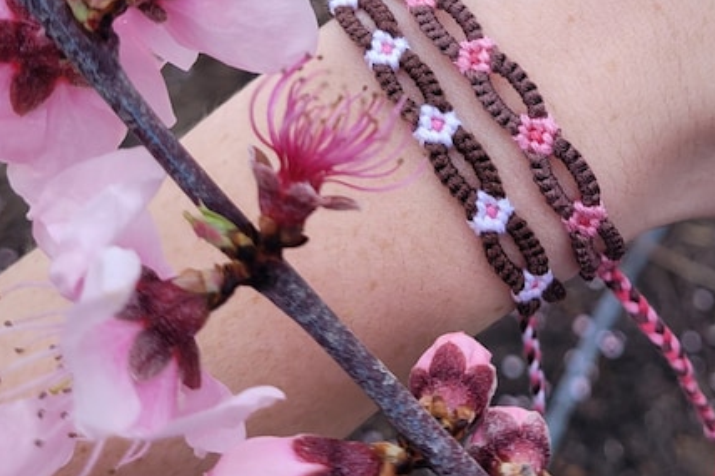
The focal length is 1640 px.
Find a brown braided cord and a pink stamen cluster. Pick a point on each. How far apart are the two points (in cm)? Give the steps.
Brown braided cord: pixel (443, 156), depth ≈ 27.1 cm
Pink stamen cluster: pixel (316, 149), depth ≈ 19.8 cm
Offset in the image plane ≈ 1.4 cm
Depth offset = 27.1 - 19.8 = 7.3 cm
Distance = √(offset in the image plane² + depth offset²) = √(1.4² + 7.3²) = 7.4 cm
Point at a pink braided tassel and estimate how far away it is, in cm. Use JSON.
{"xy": [692, 389], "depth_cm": 27.0}
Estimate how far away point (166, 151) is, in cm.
18.8
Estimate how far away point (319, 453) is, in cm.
19.8
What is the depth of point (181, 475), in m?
0.271
